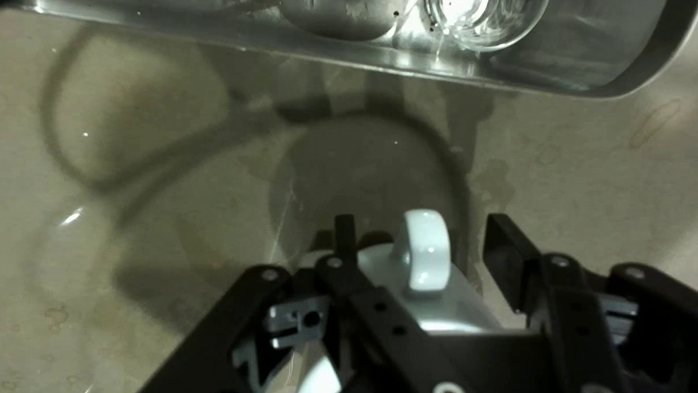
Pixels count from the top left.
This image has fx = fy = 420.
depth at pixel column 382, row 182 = 19.4 centimetres.
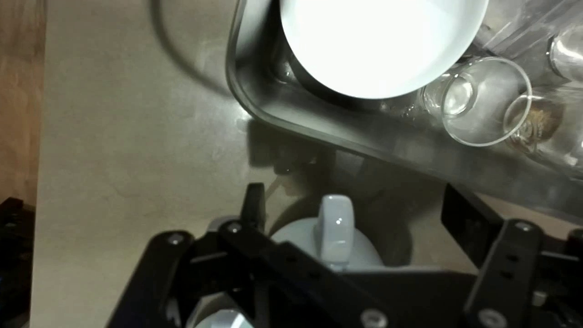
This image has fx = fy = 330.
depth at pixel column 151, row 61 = 18.1 centimetres.
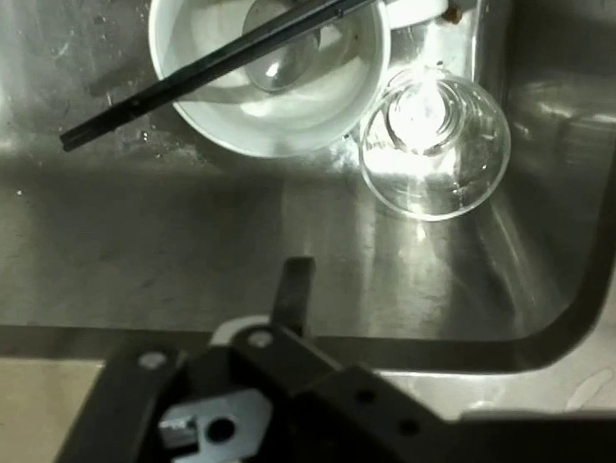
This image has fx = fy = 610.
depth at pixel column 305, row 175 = 38.7 centimetres.
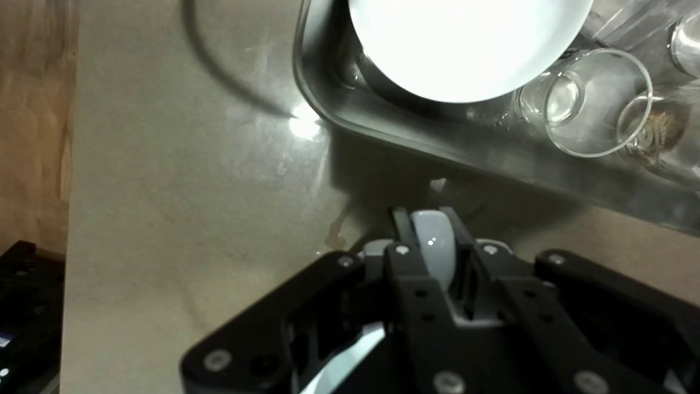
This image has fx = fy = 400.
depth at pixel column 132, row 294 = 23.0 centimetres.
